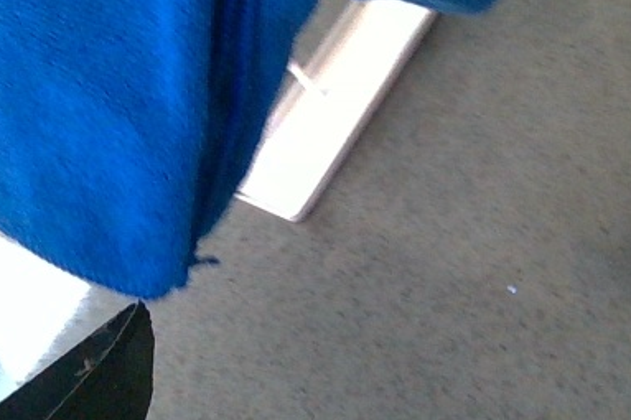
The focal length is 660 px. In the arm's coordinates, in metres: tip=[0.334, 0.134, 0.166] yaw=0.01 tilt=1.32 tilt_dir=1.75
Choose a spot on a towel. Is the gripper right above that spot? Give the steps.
Towel: at (147, 23)
Where the gripper would land: below the image
Error right in the image ≈ -0.049 m
Error up in the image ≈ 0.078 m
Image right, in the arm's axes = (cos(yaw), sin(yaw)) = (cos(0.01), sin(0.01)) = (1.000, 0.010)
Image up, in the arm's axes = (-sin(yaw), cos(yaw)) = (-0.010, 1.000)
Move = error right × image right + error up × image up = -0.049 × (1.000, 0.010) + 0.078 × (-0.010, 1.000) = (-0.050, 0.078) m
New position = tip + move = (0.334, 0.134) + (-0.050, 0.078) = (0.284, 0.212) m
Length of the move = √((-0.050)² + 0.078²) = 0.093 m
Lined up (within 0.02 m)? 0.093 ≥ 0.02, so no
